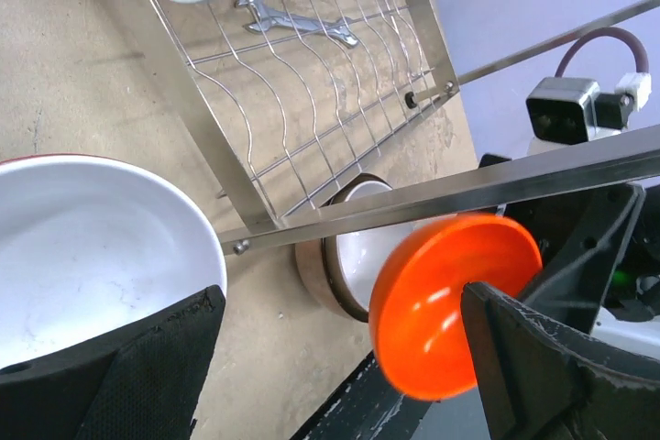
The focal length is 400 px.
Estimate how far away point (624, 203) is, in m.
0.229
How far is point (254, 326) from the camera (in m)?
0.316
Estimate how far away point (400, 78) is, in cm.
54.8
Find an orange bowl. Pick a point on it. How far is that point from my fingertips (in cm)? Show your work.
Where the fingertips would meet: at (349, 290), depth ≈ 14.8 cm
Orange bowl: at (467, 247), depth ≈ 22.4 cm
Forward = object depth - fingertip depth = 22.4 - 14.8 = 7.6 cm
Right of the fingertips ≈ 6.3 cm
Down from the fingertips ≈ -1.1 cm
Straight-line distance = √(forward² + right² + down²) = √(7.6² + 6.3² + (-1.1)²) = 9.9 cm
